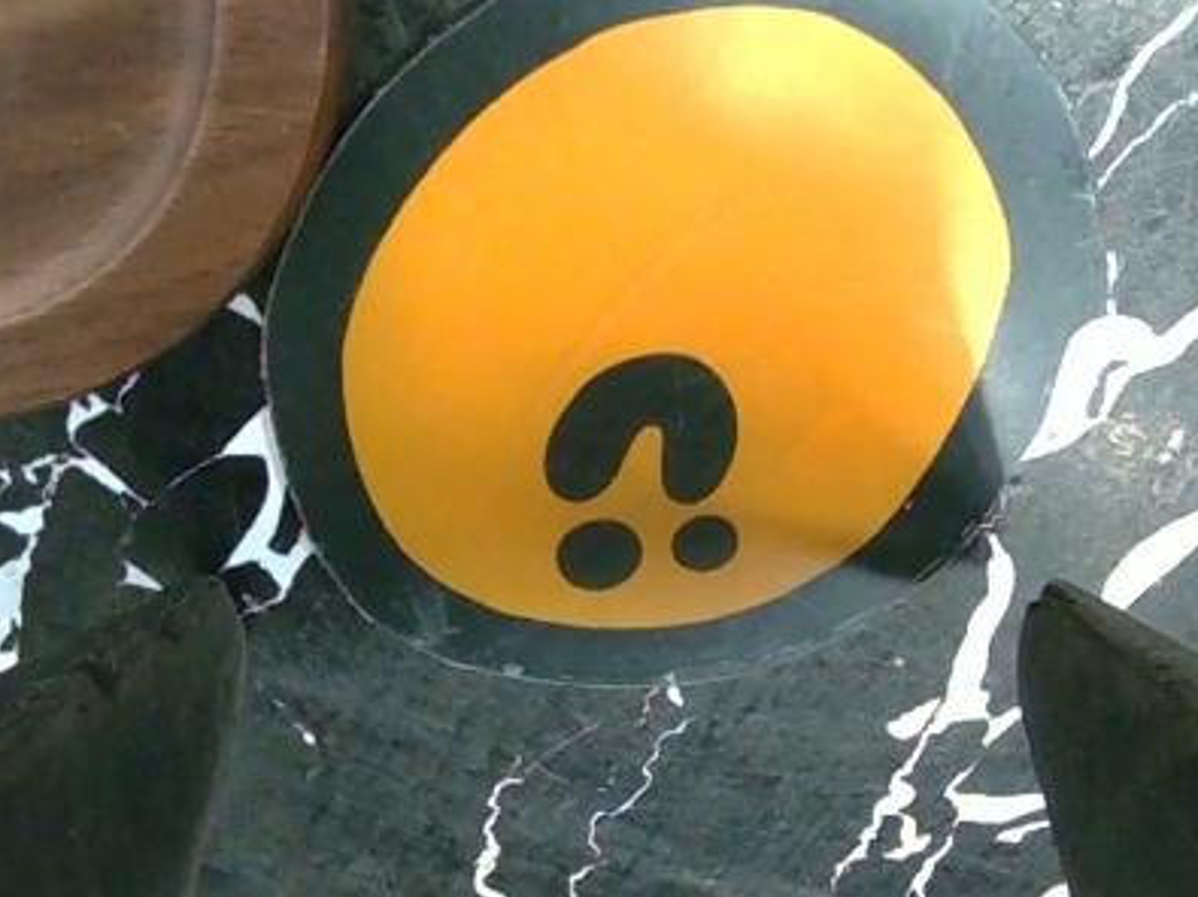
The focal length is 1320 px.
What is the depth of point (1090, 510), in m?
0.156
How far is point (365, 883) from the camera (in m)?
0.175
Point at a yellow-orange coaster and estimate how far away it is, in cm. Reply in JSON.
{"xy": [683, 277], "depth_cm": 13.5}
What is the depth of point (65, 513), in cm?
14.2
